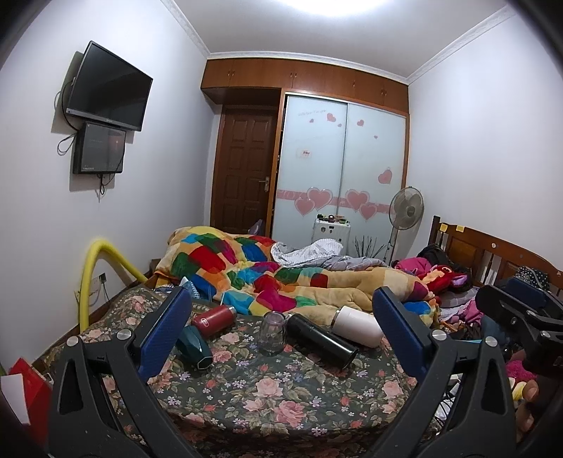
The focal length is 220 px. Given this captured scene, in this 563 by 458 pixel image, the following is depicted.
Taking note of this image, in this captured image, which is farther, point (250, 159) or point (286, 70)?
point (250, 159)

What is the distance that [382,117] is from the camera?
2104 mm

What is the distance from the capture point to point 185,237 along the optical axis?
3.541 feet

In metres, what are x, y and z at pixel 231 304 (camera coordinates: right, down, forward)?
(-0.191, 0.291, 0.768)

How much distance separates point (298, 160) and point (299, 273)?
1569 mm

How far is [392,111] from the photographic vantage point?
81.41 inches

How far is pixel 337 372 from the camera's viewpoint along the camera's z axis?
0.397 m

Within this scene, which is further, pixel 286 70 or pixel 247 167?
pixel 247 167

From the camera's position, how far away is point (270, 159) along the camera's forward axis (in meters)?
2.860

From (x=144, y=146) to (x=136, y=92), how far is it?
48.0 cm

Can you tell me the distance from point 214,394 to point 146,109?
1.851 m

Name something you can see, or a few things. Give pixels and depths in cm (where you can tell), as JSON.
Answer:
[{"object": "white cup", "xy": [357, 325], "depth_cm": 47.6}, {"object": "floral tablecloth", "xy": [267, 391], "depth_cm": 33.9}, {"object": "yellow tube", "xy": [87, 277]}, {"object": "dark green cup", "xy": [194, 346], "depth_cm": 37.2}, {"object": "patchwork quilt", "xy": [246, 275], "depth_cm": 102.4}, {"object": "clear glass", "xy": [272, 332]}]

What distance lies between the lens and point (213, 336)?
18.93 inches

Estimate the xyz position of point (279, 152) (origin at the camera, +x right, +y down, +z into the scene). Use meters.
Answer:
(-0.032, -0.807, 2.258)

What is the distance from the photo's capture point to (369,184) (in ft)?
7.445

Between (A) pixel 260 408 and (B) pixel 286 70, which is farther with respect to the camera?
(B) pixel 286 70

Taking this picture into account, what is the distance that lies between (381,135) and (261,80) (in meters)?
1.514

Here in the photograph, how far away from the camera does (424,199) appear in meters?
1.809
